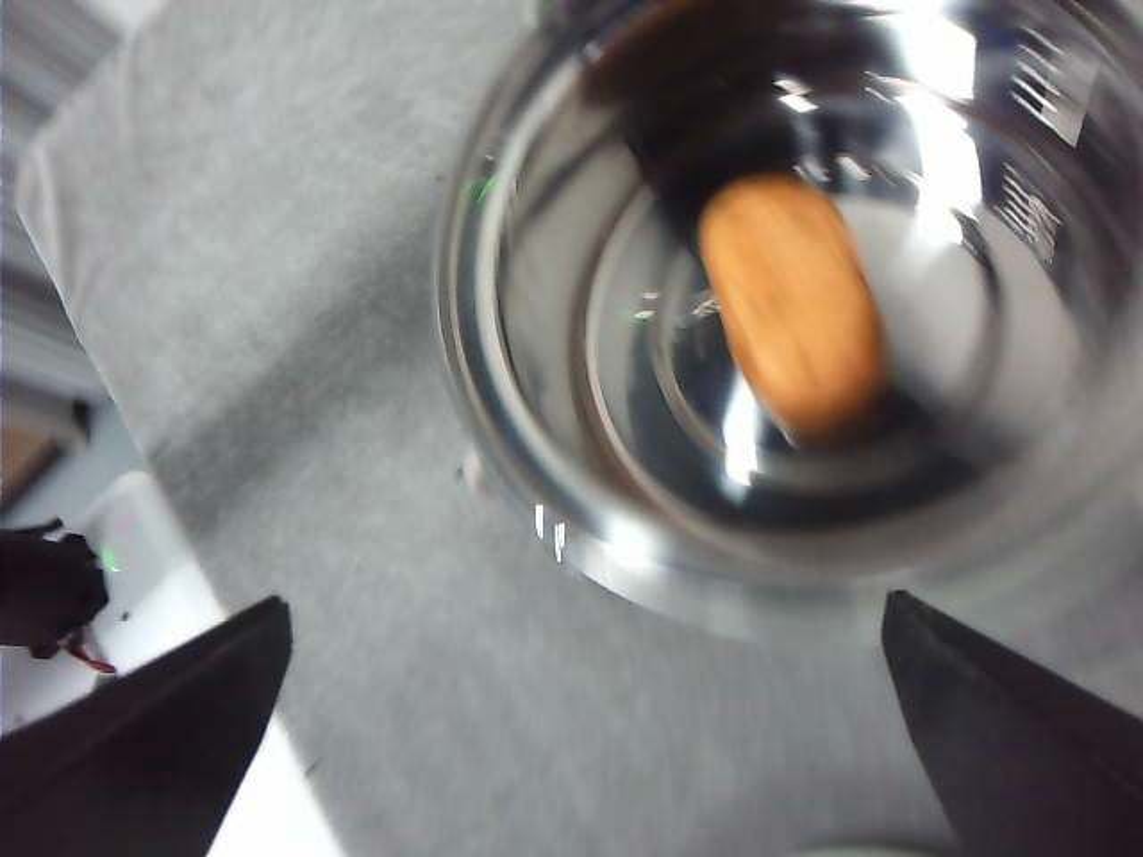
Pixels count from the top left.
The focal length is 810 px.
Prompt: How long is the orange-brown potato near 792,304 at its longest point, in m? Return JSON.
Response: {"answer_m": 0.099}

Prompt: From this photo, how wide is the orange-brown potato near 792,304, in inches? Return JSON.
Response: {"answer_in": 1.9}

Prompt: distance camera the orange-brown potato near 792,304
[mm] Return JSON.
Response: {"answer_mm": 269}

